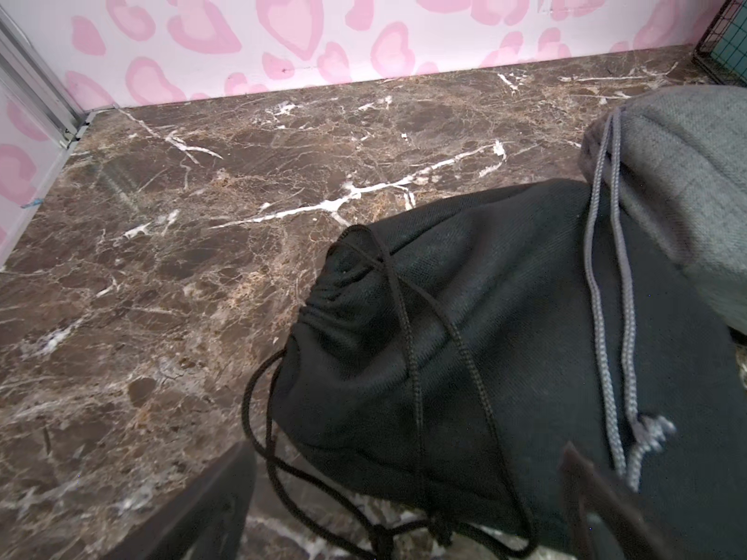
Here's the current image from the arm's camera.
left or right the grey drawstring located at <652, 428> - right
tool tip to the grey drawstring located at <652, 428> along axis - 1.4 cm
